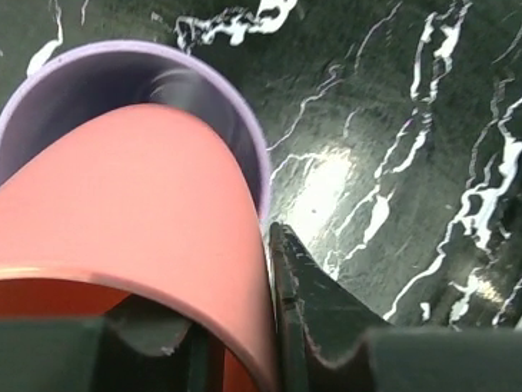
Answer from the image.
Pushing the terracotta cup seen at (136, 206) to the lavender cup seen at (95, 79) moves it, in depth from the camera, farther
Toward the lavender cup seen at (95, 79), the terracotta cup seen at (136, 206) must move in the image in this vertical direction: up.
On the horizontal axis of the image, the gripper is positioned relative to the lavender cup seen at (95, 79) on the right.
Looking at the terracotta cup seen at (136, 206), you'd find the gripper off to the right in this shot.
